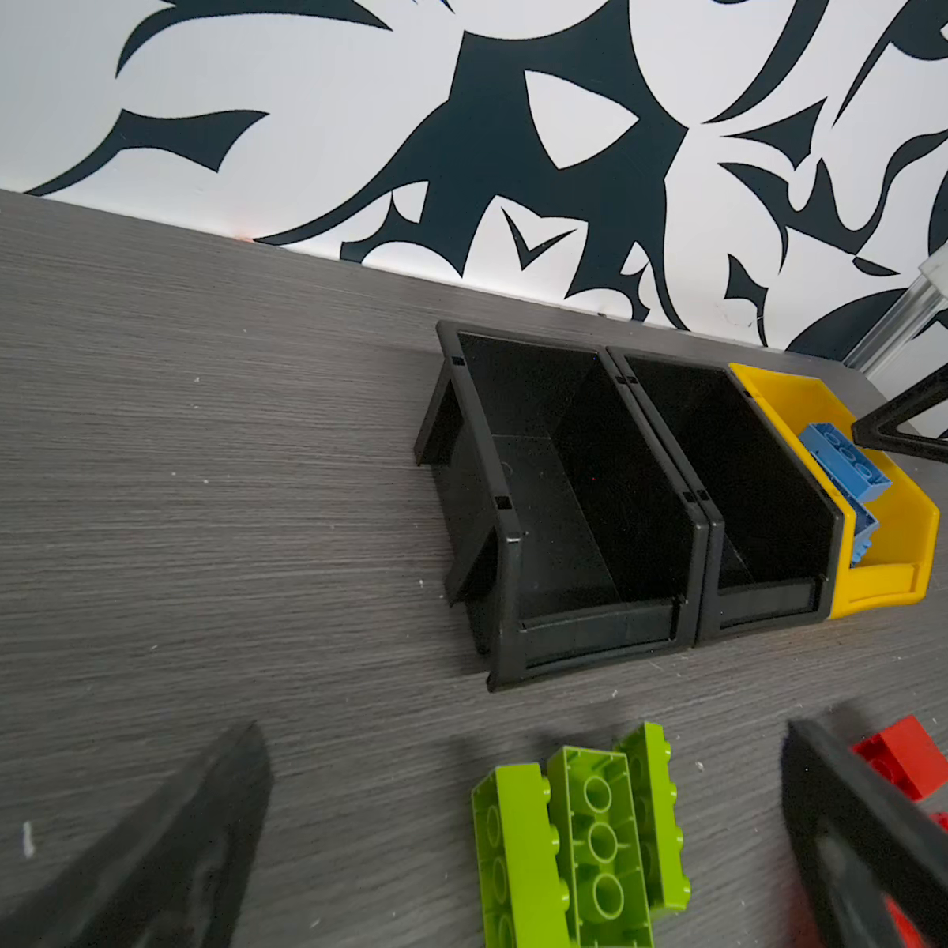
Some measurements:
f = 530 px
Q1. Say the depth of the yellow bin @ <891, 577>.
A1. 382mm

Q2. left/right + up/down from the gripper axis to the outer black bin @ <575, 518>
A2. 42mm right and 109mm down

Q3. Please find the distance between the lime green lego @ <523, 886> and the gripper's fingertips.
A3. 125mm

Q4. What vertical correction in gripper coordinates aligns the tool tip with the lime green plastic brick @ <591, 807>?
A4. 130mm down

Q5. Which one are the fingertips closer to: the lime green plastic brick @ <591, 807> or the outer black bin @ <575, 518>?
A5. the lime green plastic brick

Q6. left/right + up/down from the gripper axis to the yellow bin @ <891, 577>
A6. 272mm right and 158mm down

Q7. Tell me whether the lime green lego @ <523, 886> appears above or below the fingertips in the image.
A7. below

